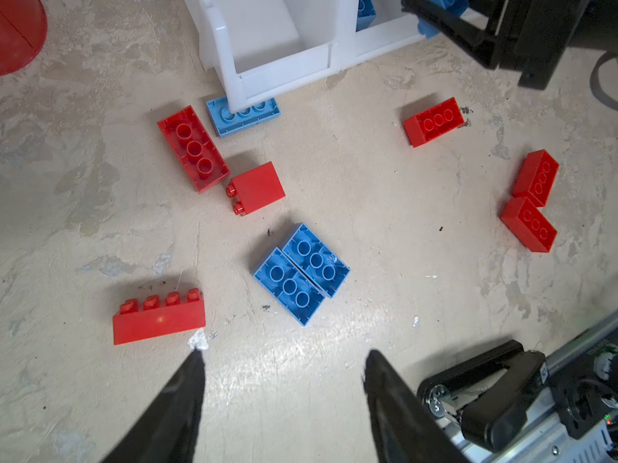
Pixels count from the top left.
<question>If you rotated this photo by 180 degrees, would the red lego seen at <182, 129> be the lower of the two, compared with the blue brick seen at <281, 278>?</question>
<answer>Yes.</answer>
<question>If the robot grabbed the red lego seen at <182, 129> when it meant to grab the blue brick seen at <281, 278>, did it err to the right or left?</question>
<answer>Left.</answer>
<question>If air were blown at the red lego seen at <182, 129> from the outside inward toward the photo's middle, which way would the red lego seen at <182, 129> be pushed, left or right?</question>
<answer>Right.</answer>
